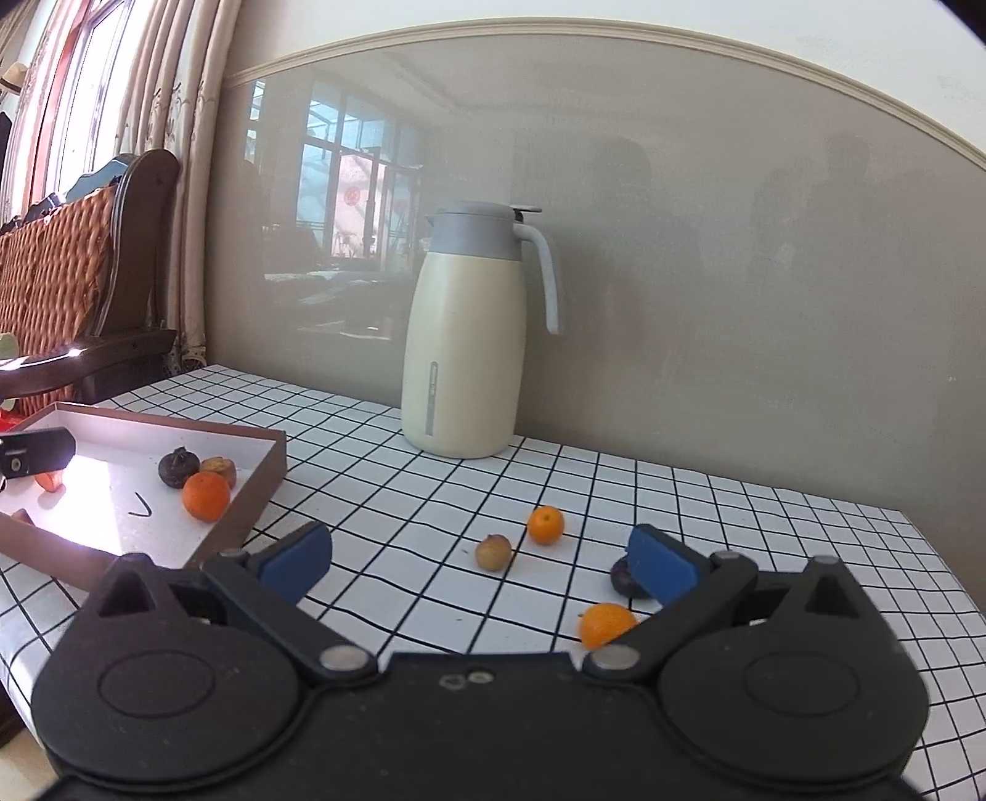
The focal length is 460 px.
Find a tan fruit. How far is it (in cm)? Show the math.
Position in the image: (493, 552)
Edge pixels: (474, 553), (513, 553)
Size in pixels = 513 - 474 = 39 px
Actual size ≈ 2.8 cm
Depth = focal length · actual size / size in pixels = 460 · 2.8 / 39 = 33.0 cm
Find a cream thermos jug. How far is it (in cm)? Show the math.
Position in the image: (472, 333)
Edge pixels: (468, 458), (498, 203)
Size in pixels = √((498 - 468)² + (458 - 203)²) = 257 px
Actual size ≈ 27.3 cm
Depth = focal length · actual size / size in pixels = 460 · 27.3 / 257 = 48.9 cm
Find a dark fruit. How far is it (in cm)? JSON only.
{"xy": [177, 466], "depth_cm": 35.1}
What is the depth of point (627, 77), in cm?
44.0
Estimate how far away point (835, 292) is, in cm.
43.4
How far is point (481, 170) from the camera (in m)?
0.54
